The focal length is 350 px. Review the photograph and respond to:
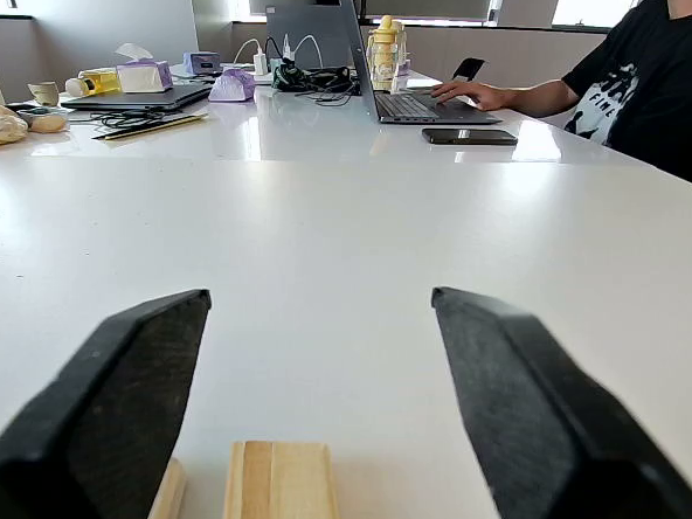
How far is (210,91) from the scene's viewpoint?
85.2 centimetres

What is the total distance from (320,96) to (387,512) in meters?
0.970

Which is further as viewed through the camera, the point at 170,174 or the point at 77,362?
the point at 170,174

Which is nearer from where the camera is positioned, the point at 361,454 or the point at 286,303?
the point at 361,454

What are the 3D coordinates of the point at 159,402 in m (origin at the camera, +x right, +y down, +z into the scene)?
(-0.039, 0.030, 0.071)

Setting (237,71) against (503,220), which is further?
(237,71)

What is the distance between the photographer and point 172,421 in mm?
77

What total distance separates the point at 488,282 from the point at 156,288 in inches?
8.86

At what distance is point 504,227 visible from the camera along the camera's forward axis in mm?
328

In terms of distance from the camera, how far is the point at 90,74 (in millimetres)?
791

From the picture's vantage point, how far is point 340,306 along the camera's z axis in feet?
0.725

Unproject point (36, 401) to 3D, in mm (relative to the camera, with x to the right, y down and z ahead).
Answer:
(-48, 22, 52)

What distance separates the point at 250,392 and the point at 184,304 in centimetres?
9.4

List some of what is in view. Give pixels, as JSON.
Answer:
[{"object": "laptop", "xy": [376, 97]}]

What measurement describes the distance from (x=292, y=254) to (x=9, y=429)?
226 millimetres

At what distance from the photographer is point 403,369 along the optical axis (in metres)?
0.181

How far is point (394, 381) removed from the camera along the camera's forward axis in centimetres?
17.4

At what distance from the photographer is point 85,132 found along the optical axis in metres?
0.560
